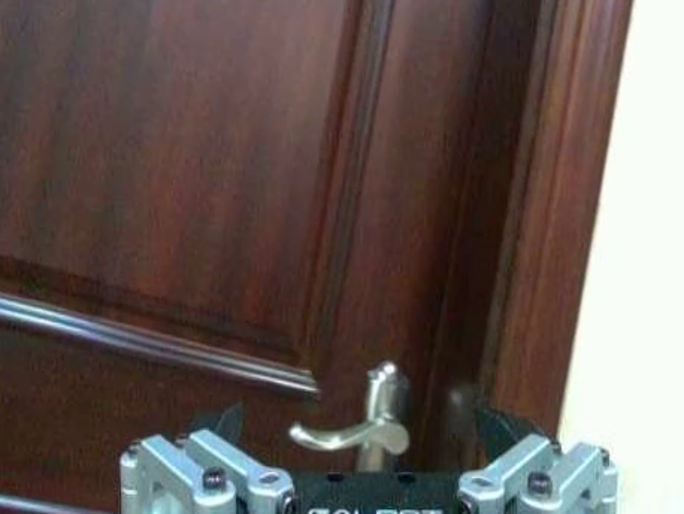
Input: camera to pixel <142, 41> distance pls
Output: About 44.5 cm
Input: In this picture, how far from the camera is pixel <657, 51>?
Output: About 45.4 cm
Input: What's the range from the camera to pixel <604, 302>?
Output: About 45.0 cm
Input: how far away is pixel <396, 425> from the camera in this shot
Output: About 46.5 cm
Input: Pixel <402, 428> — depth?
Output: About 46.4 cm
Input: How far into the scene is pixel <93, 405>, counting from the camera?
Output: About 44.1 cm
